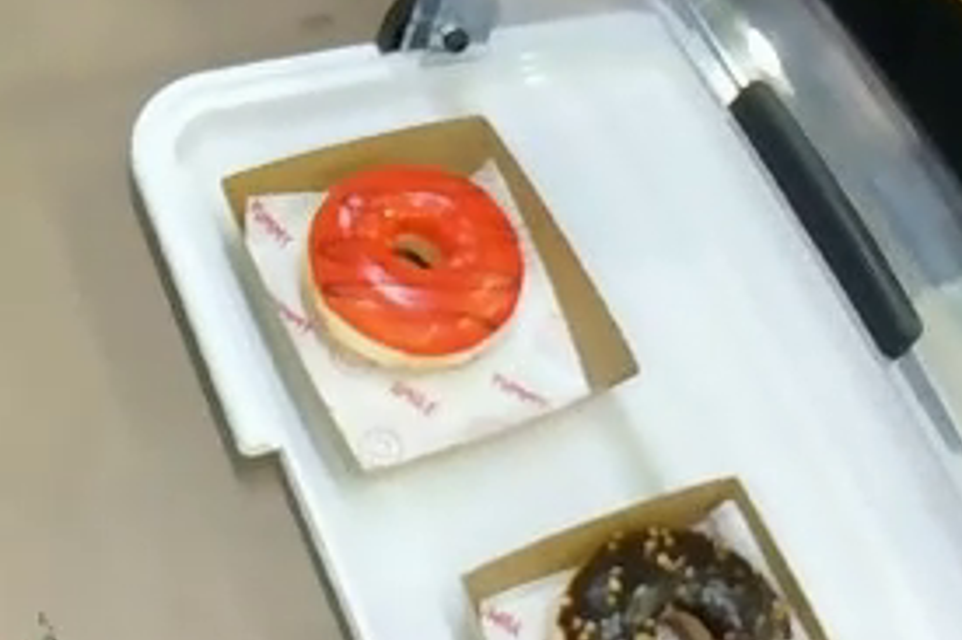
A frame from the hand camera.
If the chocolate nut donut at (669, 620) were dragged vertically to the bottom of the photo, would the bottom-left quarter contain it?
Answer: No
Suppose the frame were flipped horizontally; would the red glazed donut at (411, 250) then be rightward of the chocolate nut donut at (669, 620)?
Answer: Yes
